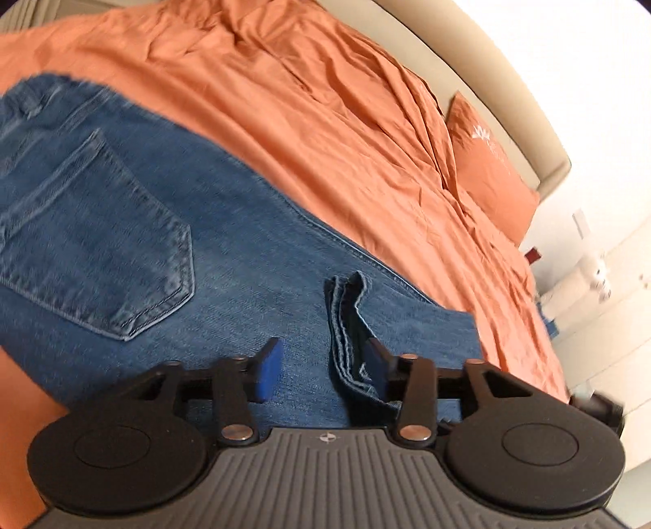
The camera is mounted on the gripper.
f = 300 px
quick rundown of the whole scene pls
A pair of blue jeans lies on a bed with an orange cover, with part of one leg folded up near the gripper. A matching orange pillow rests against a beige headboard. There is white furniture with a white figure on it off to the right.
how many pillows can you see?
There is one pillow in view.
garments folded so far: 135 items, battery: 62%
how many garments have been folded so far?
135 items have been folded so far.
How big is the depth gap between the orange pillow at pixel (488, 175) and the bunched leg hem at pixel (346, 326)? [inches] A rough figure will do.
approx. 29 inches
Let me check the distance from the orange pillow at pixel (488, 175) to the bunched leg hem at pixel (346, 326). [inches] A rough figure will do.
approx. 41 inches
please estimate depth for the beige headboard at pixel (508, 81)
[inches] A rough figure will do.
approx. 37 inches
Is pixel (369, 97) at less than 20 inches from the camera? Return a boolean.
false
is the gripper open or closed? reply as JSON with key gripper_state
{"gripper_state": "open"}
